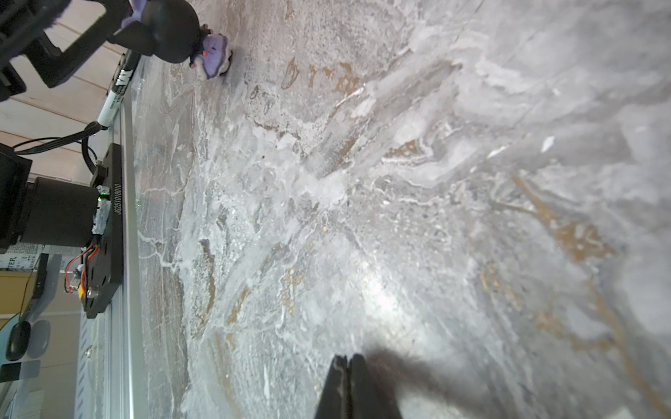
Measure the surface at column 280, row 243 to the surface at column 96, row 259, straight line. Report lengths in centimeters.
27.9 centimetres

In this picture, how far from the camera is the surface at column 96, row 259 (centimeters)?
31.4 centimetres

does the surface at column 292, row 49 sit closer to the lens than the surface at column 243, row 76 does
yep

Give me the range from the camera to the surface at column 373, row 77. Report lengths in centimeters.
11.7 centimetres

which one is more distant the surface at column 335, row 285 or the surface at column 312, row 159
the surface at column 312, row 159

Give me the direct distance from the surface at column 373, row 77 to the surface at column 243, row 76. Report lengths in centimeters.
11.2 centimetres

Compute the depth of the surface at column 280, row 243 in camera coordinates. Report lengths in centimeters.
13.8 centimetres

